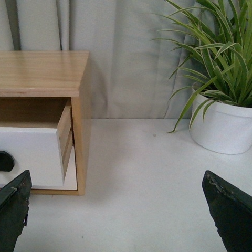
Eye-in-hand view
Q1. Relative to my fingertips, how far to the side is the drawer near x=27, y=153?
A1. left: 0.083 metres

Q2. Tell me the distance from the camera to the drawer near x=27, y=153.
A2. approx. 0.227 metres

